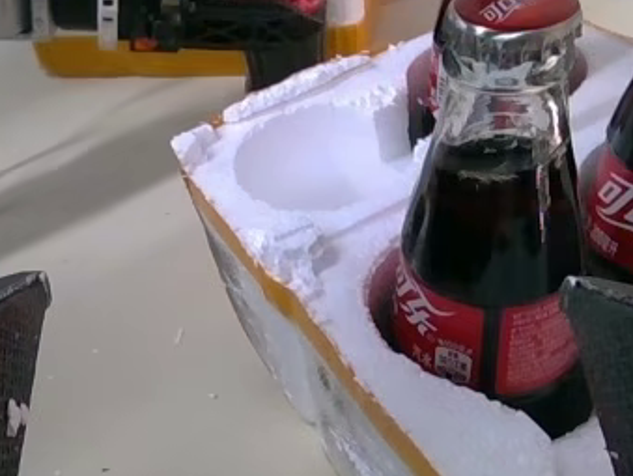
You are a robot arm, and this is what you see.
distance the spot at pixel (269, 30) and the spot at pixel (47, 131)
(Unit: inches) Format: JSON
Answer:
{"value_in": 7.2}
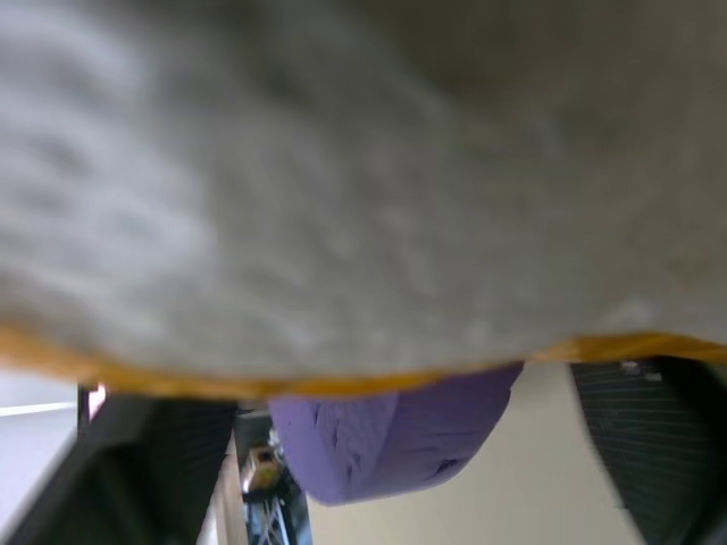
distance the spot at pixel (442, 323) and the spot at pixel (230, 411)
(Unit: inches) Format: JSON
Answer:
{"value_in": 1.8}
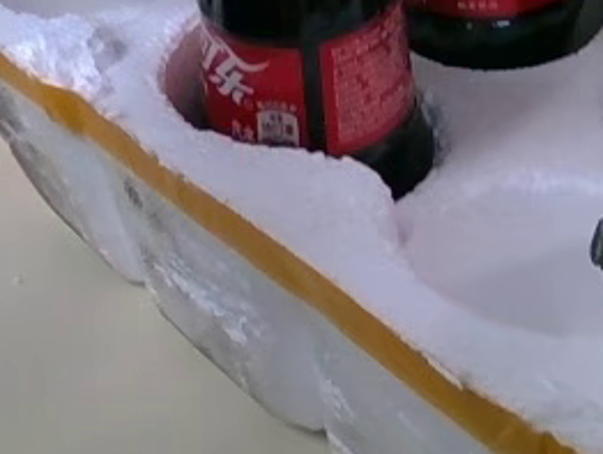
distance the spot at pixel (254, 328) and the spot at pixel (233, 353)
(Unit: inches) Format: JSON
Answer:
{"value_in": 1.0}
